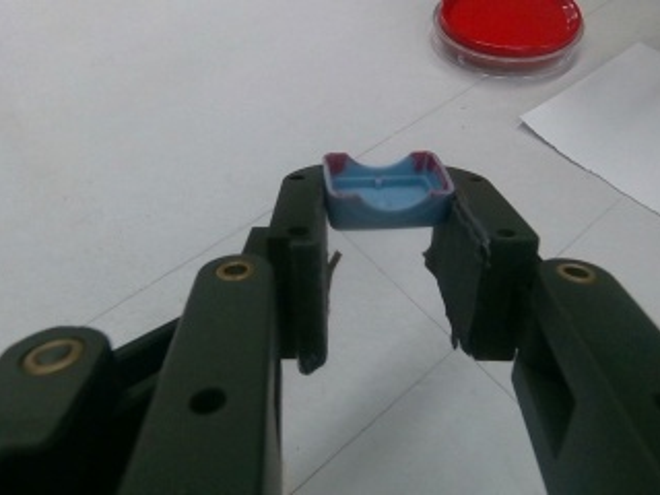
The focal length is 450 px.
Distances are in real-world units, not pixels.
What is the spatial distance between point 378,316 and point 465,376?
0.04 m

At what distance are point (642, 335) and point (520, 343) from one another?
0.078ft

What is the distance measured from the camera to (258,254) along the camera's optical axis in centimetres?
8.3

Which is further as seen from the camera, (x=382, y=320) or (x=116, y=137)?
(x=116, y=137)

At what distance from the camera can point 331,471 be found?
0.13 metres

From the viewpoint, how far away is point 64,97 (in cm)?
24.2

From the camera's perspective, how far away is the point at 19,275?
0.18 meters

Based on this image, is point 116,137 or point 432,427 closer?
point 432,427

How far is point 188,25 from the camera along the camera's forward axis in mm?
278

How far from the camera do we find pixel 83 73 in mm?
254

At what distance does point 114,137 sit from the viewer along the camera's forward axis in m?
0.22

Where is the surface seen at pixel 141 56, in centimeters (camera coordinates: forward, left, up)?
(26.1, 10.9, 11.0)

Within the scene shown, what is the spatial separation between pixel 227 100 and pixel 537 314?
0.20m

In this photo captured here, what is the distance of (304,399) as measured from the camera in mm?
142

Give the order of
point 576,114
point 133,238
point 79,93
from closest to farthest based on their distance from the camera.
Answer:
point 133,238 < point 576,114 < point 79,93

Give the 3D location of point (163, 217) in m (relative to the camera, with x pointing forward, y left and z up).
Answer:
(0.190, 0.069, 0.012)

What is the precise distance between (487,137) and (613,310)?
0.507 ft
